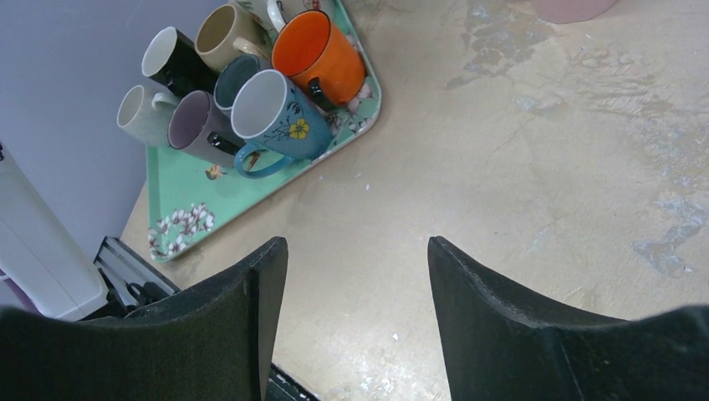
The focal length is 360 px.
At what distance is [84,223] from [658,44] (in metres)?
0.848

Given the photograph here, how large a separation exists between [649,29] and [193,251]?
0.604 meters

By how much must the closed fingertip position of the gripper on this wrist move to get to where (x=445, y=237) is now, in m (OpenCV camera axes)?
(0.084, 0.015, 0.207)

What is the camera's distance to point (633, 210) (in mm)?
285

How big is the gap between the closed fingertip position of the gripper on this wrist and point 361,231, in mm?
258

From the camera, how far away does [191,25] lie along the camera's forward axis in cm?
69.8

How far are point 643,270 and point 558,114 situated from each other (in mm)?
151

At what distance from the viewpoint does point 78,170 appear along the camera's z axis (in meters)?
0.621

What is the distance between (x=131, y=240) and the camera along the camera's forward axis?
652mm

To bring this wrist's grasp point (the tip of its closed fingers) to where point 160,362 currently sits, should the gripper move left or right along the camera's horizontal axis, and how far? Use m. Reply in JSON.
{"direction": "left", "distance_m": 0.030}

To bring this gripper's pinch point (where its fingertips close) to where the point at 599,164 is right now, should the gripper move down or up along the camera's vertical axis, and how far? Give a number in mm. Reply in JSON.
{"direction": "up", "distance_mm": 51}

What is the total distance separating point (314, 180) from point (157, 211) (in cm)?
33.0

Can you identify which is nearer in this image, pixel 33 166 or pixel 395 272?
pixel 395 272

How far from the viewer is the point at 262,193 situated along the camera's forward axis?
0.502m

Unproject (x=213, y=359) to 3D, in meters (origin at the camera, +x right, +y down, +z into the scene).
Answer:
(-0.031, 0.032, 0.075)

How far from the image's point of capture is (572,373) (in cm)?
5.4

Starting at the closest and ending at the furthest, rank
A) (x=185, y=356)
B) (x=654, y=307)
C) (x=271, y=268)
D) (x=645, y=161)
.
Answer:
(x=185, y=356) → (x=271, y=268) → (x=654, y=307) → (x=645, y=161)

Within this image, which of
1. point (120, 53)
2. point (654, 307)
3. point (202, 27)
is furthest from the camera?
point (120, 53)

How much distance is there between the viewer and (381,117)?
0.437 meters

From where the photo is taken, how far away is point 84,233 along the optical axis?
2.149ft

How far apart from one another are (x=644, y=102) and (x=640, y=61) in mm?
40

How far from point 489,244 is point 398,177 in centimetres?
12.3

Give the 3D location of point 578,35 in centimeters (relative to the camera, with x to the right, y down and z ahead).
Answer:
(20.8, -16.4, 34.4)

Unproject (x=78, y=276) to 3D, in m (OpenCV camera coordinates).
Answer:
(-0.296, 0.074, 0.375)

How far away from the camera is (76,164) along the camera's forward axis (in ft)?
2.020

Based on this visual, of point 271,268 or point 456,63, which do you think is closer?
point 271,268

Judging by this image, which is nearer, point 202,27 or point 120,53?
point 202,27
